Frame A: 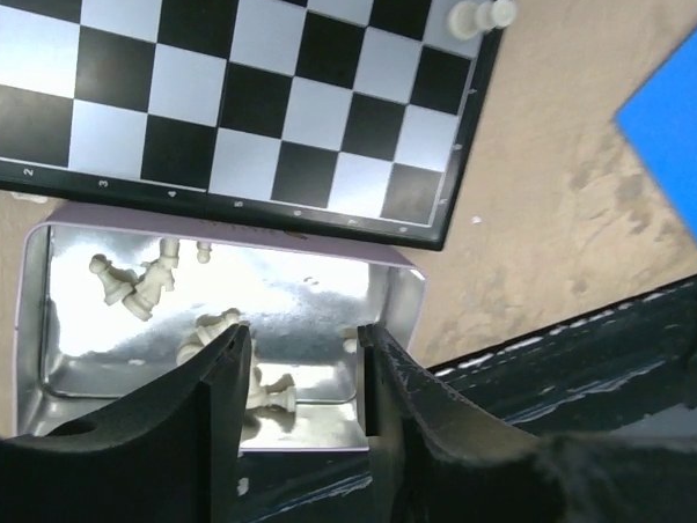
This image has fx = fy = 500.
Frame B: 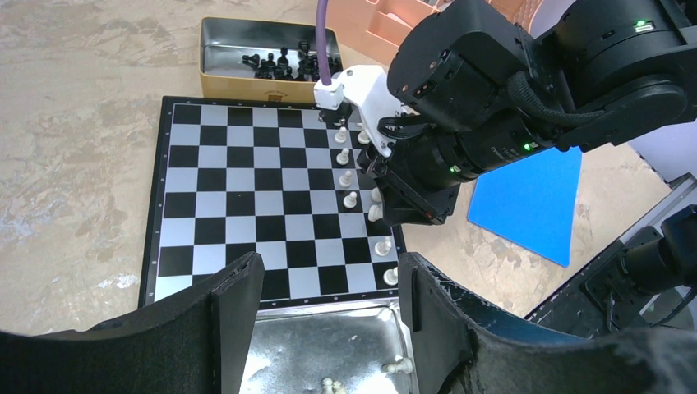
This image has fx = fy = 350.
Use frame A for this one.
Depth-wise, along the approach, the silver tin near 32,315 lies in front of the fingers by 2.1 in.
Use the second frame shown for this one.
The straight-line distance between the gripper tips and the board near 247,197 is 11.1 in.
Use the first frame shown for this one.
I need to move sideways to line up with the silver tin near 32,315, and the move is 5.4 in left.
